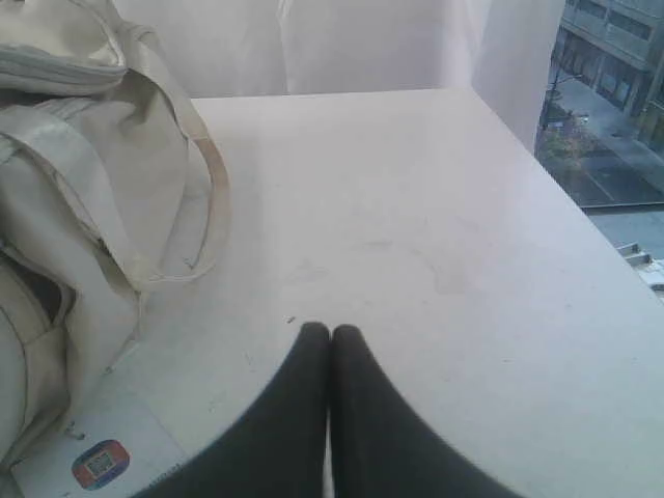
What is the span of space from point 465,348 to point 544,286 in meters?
0.086

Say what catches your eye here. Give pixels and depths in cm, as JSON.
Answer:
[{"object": "bag", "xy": [73, 187], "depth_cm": 25.5}]

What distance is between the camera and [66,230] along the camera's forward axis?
0.253 metres

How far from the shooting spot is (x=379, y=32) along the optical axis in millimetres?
661

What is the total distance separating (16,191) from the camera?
22.9 cm

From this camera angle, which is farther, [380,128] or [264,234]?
[380,128]

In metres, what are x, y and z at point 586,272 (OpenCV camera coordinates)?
(0.186, 0.033, 0.374)

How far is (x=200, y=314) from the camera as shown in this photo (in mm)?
355

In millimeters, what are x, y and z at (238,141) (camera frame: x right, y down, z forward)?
(-107, -98, 590)

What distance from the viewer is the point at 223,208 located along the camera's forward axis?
18.37 inches

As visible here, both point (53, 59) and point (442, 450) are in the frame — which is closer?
point (442, 450)

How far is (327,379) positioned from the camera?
0.092 meters

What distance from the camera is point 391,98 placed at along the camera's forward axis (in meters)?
0.681

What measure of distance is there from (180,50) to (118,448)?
20.42 inches

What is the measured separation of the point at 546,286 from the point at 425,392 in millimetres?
130

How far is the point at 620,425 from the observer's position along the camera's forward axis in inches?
10.69

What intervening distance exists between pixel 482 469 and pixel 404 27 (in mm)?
551

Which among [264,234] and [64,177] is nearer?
[64,177]
